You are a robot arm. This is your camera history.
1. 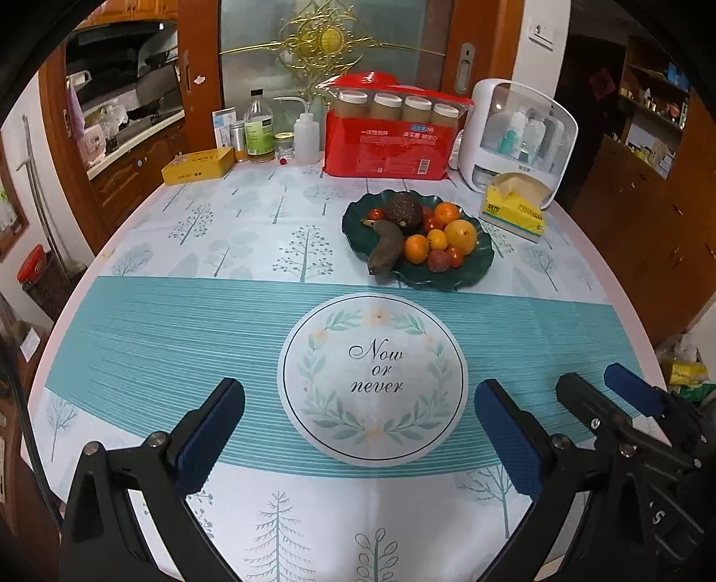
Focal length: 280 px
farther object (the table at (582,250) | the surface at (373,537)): the table at (582,250)
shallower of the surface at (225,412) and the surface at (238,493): the surface at (225,412)
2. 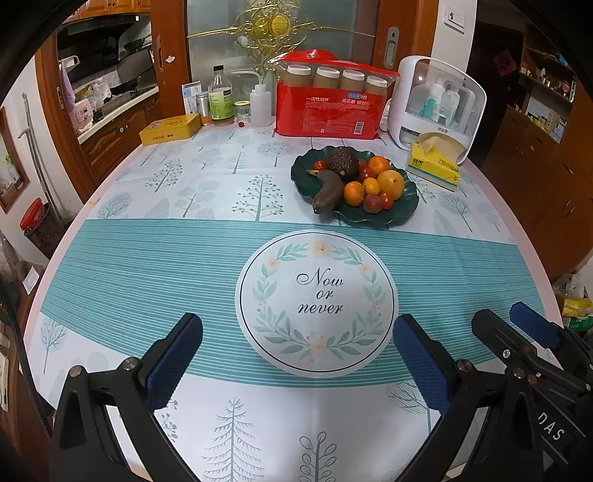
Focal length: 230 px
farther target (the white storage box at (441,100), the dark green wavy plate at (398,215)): the white storage box
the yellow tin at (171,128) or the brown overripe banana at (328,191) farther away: the yellow tin
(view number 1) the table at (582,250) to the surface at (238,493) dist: 76 centimetres
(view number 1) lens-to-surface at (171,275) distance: 35 centimetres
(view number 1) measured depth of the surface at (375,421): 24 centimetres
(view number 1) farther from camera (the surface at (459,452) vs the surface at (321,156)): the surface at (321,156)
